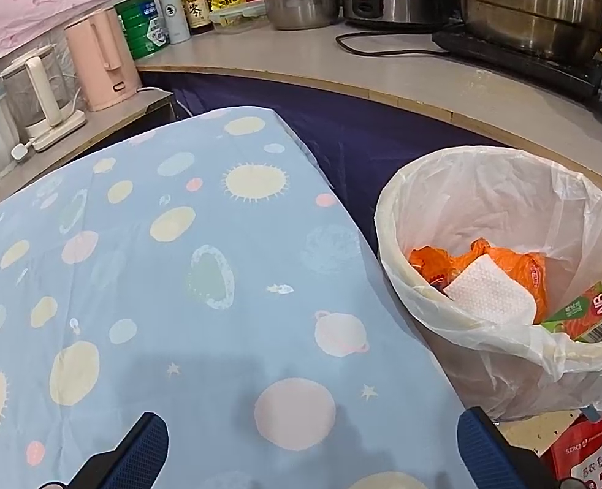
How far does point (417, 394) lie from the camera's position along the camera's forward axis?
8.26 inches

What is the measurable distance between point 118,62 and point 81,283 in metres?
0.64

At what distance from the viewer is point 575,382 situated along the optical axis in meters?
0.21

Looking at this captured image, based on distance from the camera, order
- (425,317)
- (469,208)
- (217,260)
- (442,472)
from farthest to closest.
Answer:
(469,208) > (217,260) > (425,317) > (442,472)

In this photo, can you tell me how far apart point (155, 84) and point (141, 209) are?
658 millimetres

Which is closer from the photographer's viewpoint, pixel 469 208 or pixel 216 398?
pixel 216 398

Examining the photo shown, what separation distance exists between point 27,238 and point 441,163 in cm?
47.1

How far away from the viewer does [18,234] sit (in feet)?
1.26

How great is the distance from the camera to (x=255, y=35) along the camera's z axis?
0.81 meters

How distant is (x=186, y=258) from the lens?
30.8cm

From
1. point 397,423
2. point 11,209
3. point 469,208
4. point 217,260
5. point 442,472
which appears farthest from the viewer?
point 11,209

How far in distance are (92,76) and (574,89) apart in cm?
93.5

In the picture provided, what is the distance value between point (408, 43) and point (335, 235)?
0.52 meters

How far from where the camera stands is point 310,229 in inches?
12.70

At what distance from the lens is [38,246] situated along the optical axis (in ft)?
1.17

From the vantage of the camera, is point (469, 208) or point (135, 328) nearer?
point (135, 328)

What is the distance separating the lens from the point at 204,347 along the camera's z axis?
244mm

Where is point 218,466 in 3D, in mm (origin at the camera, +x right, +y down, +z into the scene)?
(-48, 124, 184)

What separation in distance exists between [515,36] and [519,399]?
52.4 cm

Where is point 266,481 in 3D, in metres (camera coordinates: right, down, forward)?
(-0.020, 0.128, 0.177)

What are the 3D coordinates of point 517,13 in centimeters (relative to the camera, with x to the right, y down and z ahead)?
(31.0, -36.0, 41.5)

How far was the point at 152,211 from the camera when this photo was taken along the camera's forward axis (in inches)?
14.24

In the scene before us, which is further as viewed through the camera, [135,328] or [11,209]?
[11,209]
